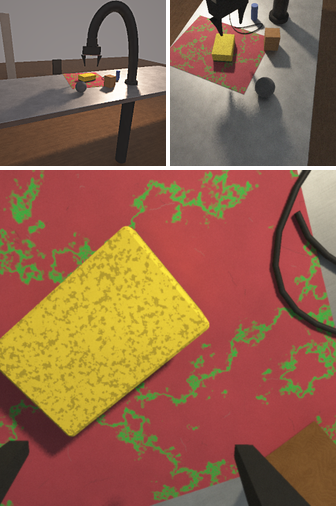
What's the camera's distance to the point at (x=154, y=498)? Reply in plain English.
It's about 26.7 centimeters away.
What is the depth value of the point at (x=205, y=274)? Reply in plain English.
Estimated at 22.1 centimeters.
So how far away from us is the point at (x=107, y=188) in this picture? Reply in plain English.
I'd estimate 20.6 centimeters.
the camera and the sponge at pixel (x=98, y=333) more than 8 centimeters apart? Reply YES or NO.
YES
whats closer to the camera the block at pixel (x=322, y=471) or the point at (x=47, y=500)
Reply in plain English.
Going with the block at pixel (x=322, y=471).
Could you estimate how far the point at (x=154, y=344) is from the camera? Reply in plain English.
It's 19.1 centimeters away.
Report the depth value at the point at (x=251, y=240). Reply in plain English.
21.7 centimeters from the camera.
